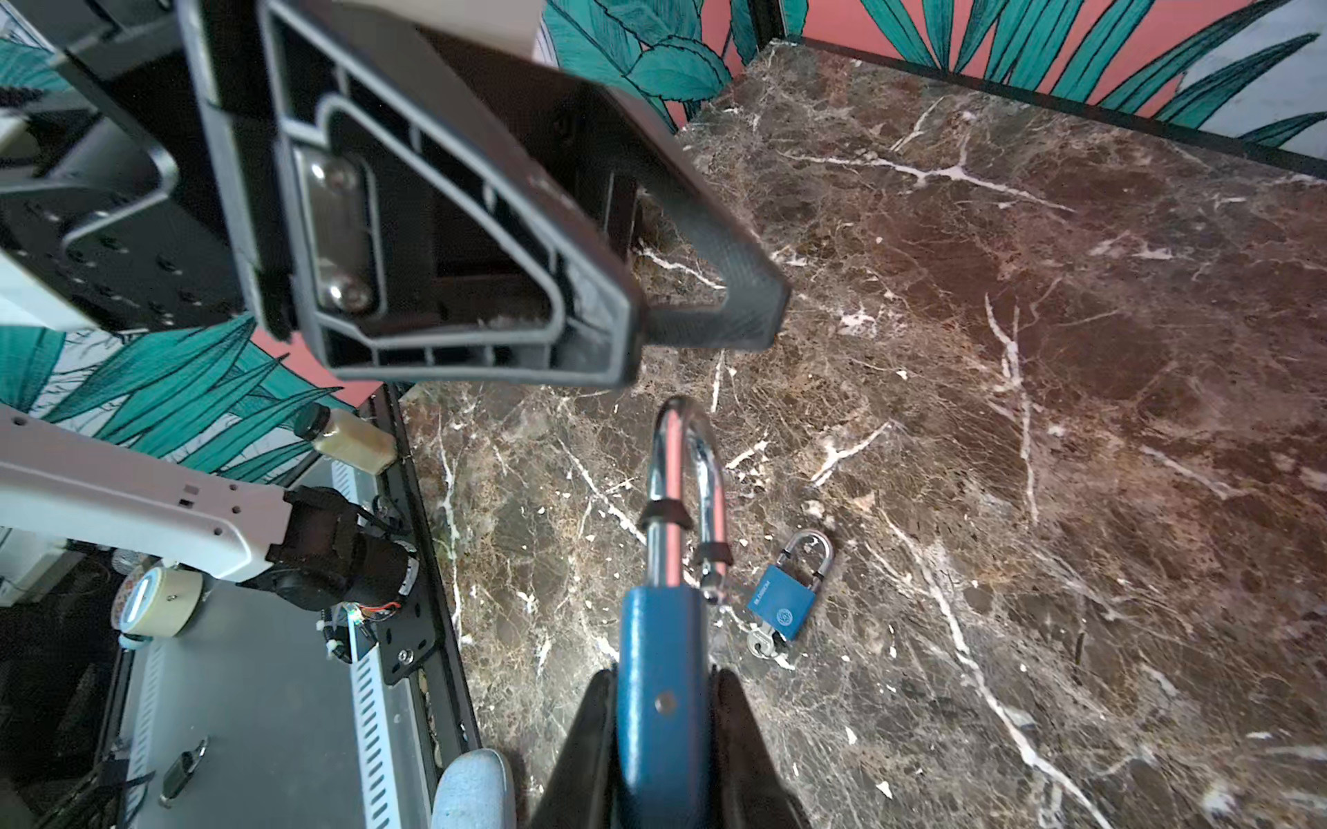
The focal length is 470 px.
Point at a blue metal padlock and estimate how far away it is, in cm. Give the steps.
Pixel: (781, 602)
Edge pixels: (755, 654), (817, 531)
Size in pixels = √((817 − 755)² + (654 − 531)²) = 138 px
Physical size ≈ 9.4 cm
Depth = focal length × physical size ÷ size in pixels = 470 × 9.4 ÷ 138 = 32.0 cm
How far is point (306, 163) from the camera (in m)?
0.084
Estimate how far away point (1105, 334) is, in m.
0.316
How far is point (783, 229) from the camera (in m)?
0.482
